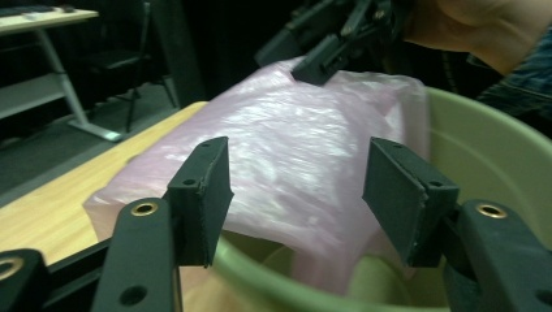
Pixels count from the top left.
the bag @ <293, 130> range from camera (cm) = 17.2
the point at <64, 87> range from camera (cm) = 177.8
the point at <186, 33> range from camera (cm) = 141.6
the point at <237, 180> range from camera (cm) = 14.6
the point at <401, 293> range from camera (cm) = 29.5
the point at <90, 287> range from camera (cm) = 6.4
